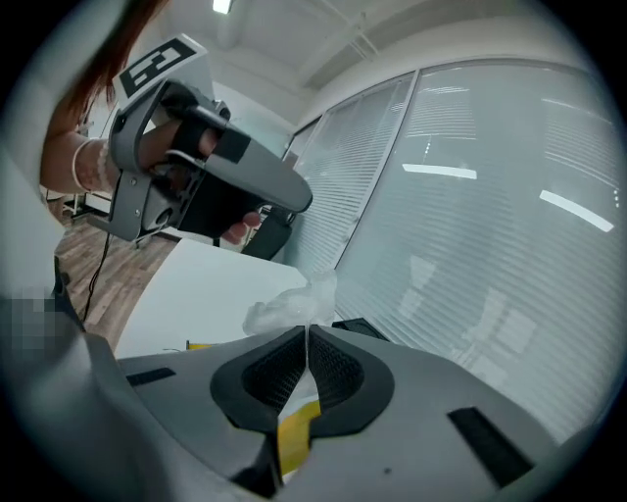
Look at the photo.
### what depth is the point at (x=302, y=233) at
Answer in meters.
Somewhere near 0.951 m.

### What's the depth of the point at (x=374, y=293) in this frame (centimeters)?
Estimated at 47.8 cm.

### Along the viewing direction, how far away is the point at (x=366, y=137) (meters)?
Maybe 0.708 m.

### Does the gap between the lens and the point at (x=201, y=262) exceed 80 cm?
no

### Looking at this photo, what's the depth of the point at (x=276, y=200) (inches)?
Depth: 3.5 in.

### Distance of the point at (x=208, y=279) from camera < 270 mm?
no

